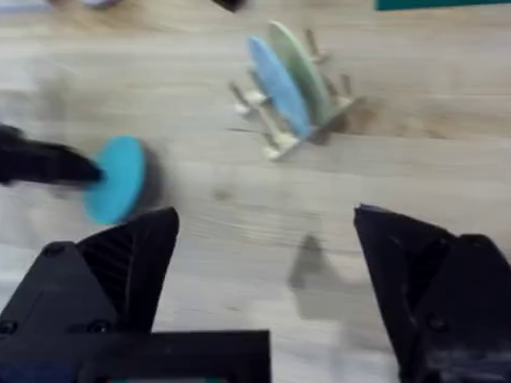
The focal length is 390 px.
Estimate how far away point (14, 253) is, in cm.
53.6
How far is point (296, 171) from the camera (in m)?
0.45
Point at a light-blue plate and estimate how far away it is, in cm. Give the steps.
Position in the image: (293, 110)
Endpoints: (249, 38), (308, 134)
Size in pixels = √((308 - 249)² + (134 - 38)²) = 113 px
Physical size ≈ 11.4 cm
Distance = focal length · physical size / size in pixels = 390 · 11.4 / 113 = 39.3 cm
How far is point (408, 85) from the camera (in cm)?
43.8
